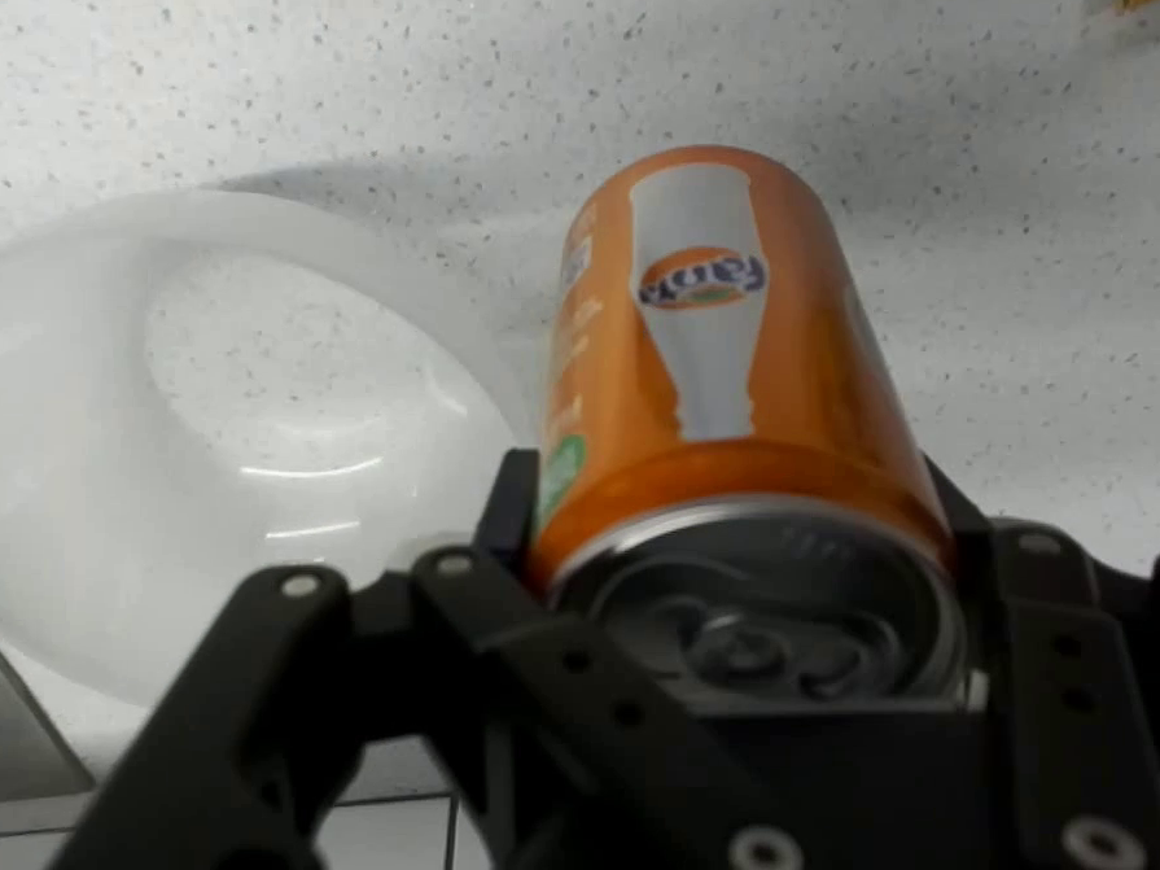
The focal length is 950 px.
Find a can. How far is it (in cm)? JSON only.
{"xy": [743, 537], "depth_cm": 12.0}
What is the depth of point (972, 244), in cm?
32.4
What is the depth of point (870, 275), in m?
0.332
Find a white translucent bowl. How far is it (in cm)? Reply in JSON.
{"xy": [195, 398], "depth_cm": 36.9}
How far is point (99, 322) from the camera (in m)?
0.343
